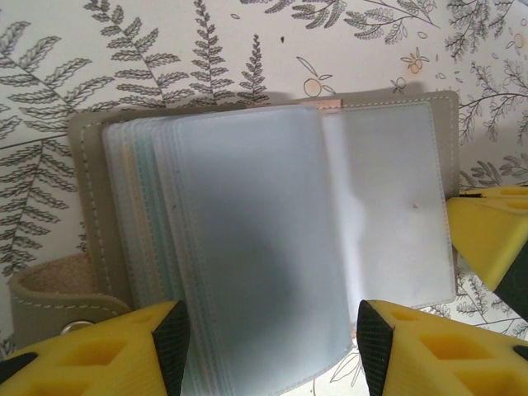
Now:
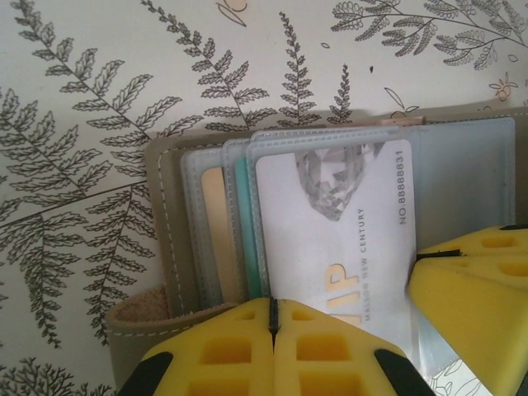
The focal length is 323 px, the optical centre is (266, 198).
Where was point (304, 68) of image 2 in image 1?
[215, 37]
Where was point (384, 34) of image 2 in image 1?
[293, 8]
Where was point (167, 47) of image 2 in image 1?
[74, 11]
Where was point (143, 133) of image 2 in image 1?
[52, 91]
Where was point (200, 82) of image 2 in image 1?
[110, 47]
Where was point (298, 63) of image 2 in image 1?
[208, 31]
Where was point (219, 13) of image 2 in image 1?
out of view
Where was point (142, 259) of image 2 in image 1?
[55, 210]
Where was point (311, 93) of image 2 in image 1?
[222, 59]
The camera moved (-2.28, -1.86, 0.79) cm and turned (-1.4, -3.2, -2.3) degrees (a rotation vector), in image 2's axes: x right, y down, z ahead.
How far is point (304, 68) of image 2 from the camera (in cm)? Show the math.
In image 1: (215, 37)
Lens distortion: small
Without the rotation = (215, 37) rotated by (1.4, 3.2, 2.3) degrees = (239, 27)
Disparity in x = 239 − 304 = -65 px
Pixels from centre = 239 − 266 = -27 px
Depth = (focal length × move right − pixels from centre × move ahead) / disparity = (323 × (-2.28) − (-27) × 0.79) / (-65) = (-736.44 − (-21.33)) / (-65) = -715.11 / (-65) = 11.0 cm
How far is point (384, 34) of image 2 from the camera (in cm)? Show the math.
In image 1: (293, 8)
Lens distortion: small
Without the rotation = (293, 8) rotated by (1.4, 3.2, 2.3) degrees = (320, -3)
Disparity in x = 320 − 384 = -64 px
Pixels from centre = 320 − 266 = 54 px
Depth = (focal length × move right − pixels from centre × move ahead) / disparity = (323 × (-2.28) − 54 × 0.79) / (-64) = (-736.44 − 42.66) / (-64) = -779.1 / (-64) = 12.2 cm
